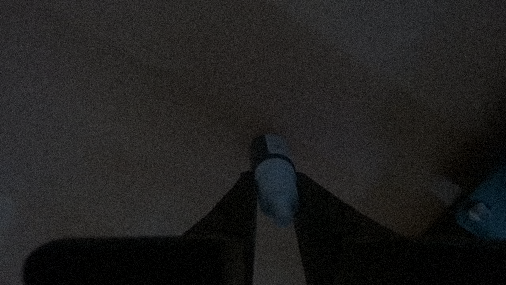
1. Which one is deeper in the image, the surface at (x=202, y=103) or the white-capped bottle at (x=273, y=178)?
the surface at (x=202, y=103)
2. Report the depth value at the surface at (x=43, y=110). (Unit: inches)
roughly 4.5 in
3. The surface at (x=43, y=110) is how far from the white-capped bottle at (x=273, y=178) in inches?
roughly 4.3 in
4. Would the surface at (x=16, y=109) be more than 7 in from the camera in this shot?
no
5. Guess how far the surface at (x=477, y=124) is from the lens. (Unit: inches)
roughly 5.0 in
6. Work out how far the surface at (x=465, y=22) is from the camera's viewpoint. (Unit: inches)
roughly 4.3 in
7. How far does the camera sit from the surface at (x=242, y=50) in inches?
roughly 4.3 in
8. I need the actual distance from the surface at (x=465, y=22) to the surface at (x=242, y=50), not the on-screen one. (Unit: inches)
roughly 3.8 in
